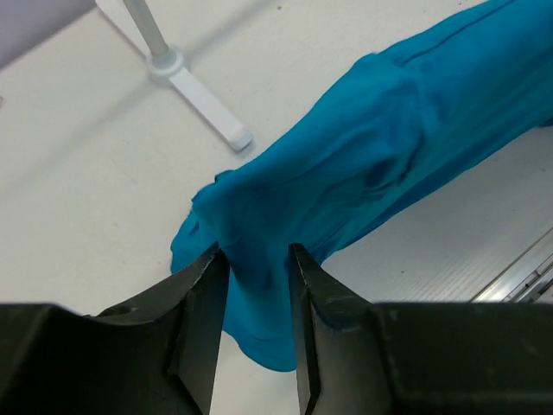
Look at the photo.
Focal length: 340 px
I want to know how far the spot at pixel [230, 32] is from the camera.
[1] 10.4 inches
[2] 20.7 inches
2
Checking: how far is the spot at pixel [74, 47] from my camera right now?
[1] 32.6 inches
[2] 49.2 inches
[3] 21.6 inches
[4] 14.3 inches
3
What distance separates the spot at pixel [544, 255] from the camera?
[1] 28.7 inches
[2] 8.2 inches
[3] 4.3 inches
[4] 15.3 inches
4
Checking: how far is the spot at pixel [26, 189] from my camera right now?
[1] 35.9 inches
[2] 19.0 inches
2
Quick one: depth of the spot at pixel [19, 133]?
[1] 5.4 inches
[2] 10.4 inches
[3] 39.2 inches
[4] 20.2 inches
4
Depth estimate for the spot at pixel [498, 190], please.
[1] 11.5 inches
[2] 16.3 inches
2
